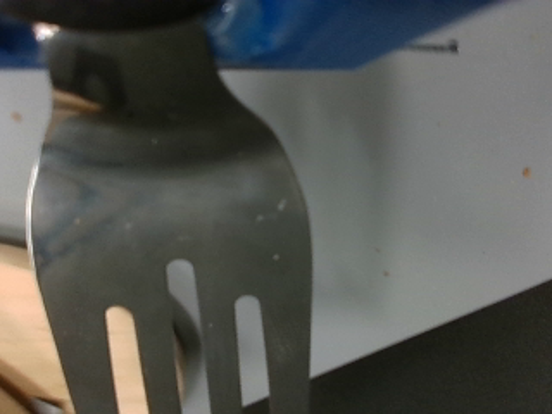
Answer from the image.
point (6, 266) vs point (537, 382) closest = point (6, 266)
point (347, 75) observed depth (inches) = 5
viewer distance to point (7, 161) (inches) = 6
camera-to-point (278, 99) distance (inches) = 5
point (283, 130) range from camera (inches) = 6
